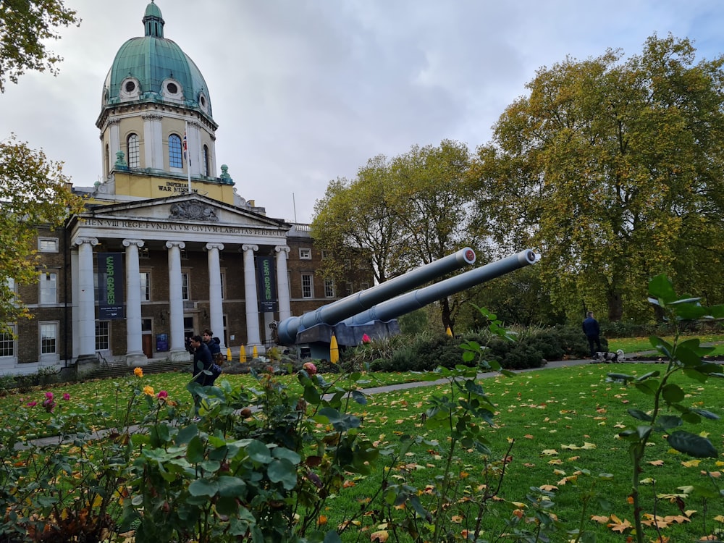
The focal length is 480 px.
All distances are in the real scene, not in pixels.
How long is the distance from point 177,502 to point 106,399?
1383 cm

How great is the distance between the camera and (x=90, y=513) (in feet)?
8.93

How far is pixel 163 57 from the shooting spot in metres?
39.6

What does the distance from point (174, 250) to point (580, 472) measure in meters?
31.8

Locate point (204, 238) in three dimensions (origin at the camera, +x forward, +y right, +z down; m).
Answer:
(33.69, -11.14, -2.33)

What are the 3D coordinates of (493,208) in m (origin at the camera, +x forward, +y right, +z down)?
(31.05, 8.57, -4.13)

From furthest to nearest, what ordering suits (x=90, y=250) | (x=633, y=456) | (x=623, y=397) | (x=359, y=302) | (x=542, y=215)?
(x=90, y=250), (x=542, y=215), (x=359, y=302), (x=623, y=397), (x=633, y=456)

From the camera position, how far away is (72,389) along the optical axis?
65.4ft

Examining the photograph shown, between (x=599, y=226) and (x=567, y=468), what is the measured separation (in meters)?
20.4

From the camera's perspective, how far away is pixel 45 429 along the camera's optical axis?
3402 millimetres

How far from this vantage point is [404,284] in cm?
1445

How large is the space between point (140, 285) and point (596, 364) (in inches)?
1178

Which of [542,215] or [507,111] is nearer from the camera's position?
[542,215]

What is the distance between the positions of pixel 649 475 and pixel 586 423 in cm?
215

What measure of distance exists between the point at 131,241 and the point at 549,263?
83.0 ft

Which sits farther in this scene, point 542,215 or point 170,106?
point 170,106

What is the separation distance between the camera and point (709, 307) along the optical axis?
1.40 meters

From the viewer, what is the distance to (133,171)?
35.4m

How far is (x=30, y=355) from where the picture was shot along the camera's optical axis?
2980 centimetres

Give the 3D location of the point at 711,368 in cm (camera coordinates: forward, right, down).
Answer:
(134, 99, 27)

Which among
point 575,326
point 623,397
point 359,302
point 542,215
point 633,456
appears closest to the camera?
point 633,456

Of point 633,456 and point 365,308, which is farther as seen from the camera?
point 365,308

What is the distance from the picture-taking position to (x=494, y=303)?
33250 mm
